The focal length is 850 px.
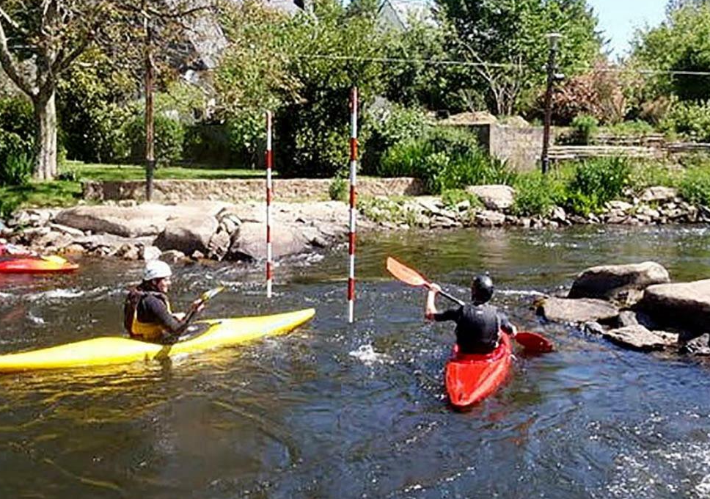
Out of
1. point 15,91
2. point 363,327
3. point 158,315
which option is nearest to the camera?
point 158,315

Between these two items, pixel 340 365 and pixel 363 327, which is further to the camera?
pixel 363 327

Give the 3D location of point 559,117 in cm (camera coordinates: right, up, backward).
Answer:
(674, 436, -2823)

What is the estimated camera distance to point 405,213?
17518 millimetres

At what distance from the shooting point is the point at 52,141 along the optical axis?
1679cm

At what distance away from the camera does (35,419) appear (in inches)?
235

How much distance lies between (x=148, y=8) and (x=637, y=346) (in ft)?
34.4

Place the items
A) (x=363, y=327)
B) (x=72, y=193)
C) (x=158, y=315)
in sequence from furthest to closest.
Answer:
(x=72, y=193), (x=363, y=327), (x=158, y=315)

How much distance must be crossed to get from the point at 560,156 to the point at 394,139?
4673 mm

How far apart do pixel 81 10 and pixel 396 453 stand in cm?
1152

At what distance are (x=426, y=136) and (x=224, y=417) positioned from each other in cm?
1548

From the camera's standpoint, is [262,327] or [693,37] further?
[693,37]

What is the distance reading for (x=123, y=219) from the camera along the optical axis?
1430cm

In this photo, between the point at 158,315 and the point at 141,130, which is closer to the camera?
the point at 158,315

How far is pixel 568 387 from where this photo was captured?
280 inches

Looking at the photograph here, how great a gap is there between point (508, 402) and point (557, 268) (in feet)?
21.7

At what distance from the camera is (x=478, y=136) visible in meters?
21.3

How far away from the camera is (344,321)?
9.19 metres

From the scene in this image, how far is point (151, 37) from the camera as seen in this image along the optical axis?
15.3 m

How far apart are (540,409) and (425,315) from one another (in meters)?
1.79

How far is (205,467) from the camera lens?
17.4ft

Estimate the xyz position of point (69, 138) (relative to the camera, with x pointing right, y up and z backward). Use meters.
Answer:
(-7.83, 3.05, -22.85)

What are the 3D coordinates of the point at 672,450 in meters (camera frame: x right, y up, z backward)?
(2.12, -1.34, -5.82)
